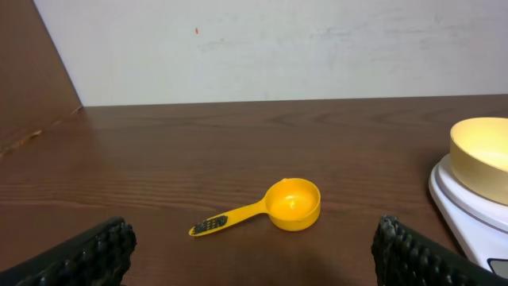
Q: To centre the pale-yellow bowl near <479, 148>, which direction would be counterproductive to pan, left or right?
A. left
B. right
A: A
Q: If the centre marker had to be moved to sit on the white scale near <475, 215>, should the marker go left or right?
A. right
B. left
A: A
